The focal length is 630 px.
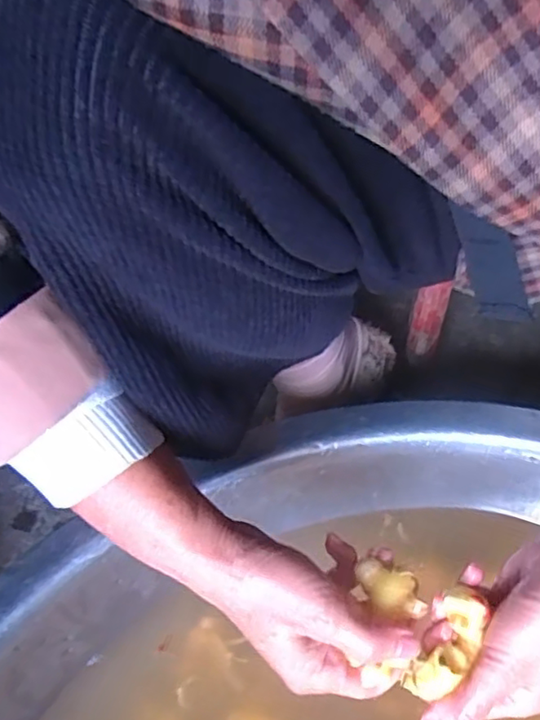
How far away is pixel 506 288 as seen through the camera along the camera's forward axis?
12.78 inches

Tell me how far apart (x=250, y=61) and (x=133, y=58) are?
34 millimetres

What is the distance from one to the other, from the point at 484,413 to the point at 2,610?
12.61 inches

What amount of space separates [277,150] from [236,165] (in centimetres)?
1.6

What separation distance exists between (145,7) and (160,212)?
6.3 cm

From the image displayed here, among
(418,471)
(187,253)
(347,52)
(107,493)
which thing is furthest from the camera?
(418,471)

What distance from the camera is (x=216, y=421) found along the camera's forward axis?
360 mm

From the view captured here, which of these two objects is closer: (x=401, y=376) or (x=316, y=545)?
(x=316, y=545)

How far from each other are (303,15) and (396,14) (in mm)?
23

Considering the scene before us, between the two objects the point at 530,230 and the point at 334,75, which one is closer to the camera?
the point at 334,75

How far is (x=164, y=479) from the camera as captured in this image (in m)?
0.31

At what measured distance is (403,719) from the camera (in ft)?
1.25

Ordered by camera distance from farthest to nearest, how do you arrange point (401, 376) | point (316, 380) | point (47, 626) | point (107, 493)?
point (401, 376) > point (316, 380) > point (47, 626) > point (107, 493)

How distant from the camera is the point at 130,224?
9.21 inches

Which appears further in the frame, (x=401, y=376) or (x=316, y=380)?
(x=401, y=376)

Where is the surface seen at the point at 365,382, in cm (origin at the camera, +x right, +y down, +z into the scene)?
(8.7, 2.2, 55.9)

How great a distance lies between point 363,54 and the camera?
0.17m

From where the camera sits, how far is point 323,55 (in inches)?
6.76

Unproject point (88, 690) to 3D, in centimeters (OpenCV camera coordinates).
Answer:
(-11.7, 21.8, 41.0)

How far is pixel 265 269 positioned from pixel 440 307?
376 millimetres

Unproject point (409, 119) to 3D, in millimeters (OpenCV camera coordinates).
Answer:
(39, -64, 179)

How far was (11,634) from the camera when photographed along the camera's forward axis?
36.9 centimetres

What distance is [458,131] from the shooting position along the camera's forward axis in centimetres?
17.9
